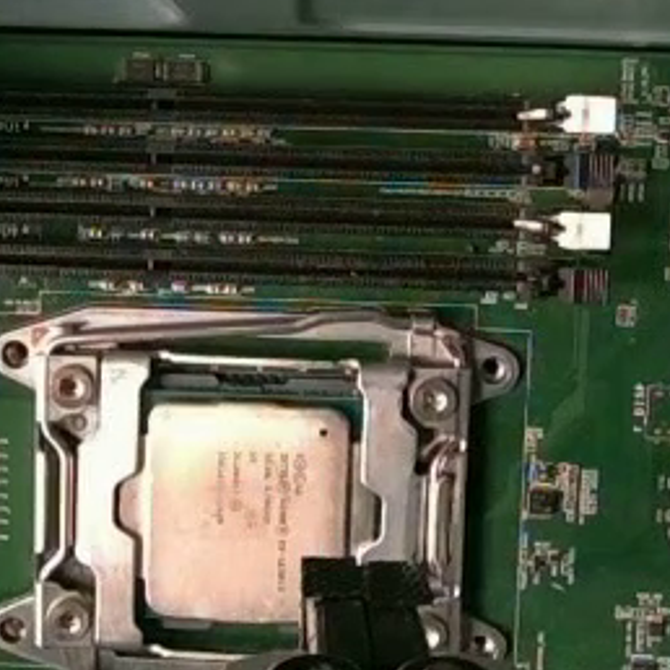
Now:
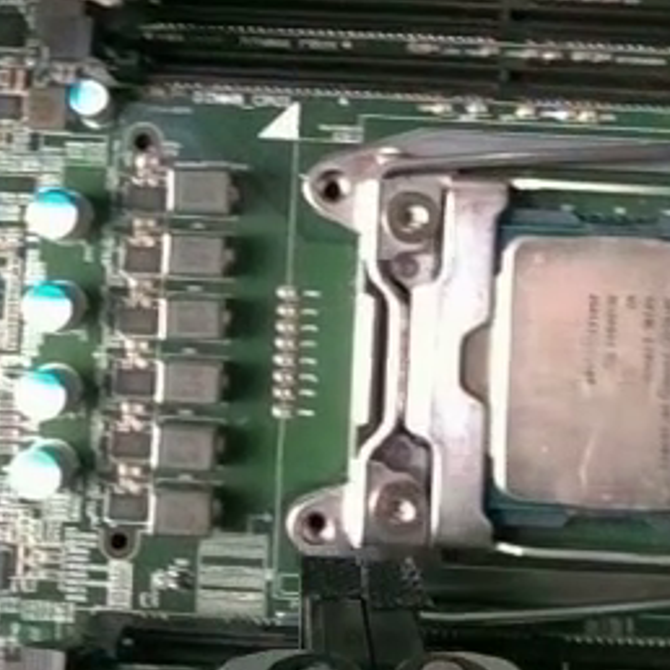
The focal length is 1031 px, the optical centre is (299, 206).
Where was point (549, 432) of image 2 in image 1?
[187, 561]
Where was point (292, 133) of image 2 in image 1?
out of view
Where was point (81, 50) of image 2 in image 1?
out of view
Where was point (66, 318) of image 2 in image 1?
out of view
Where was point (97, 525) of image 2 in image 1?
out of view
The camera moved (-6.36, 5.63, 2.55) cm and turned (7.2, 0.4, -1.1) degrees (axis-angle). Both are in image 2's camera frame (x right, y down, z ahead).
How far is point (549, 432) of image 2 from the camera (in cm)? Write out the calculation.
Same point in image 1: (187, 561)
Lens distortion: small
Corrected for the turn = (187, 561) rotated by (-7.2, -0.4, 1.1) degrees = (165, 711)
Disparity in x = 165 - 549 = -384 px
Pixels from centre = 165 - 299 = -134 px
Depth = (focal length · move right - pixels from centre · move ahead) / disparity = (1031 · (-6.36) - (-134) · 2.55) / (-384) = (-6557.16 - (-341.7)) / (-384) = -6215.46 / (-384) = 16.2 cm
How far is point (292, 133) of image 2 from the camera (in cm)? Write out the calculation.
Same point in image 1: out of view, so can't triangulate
Estimated depth ≈ 17.3 cm
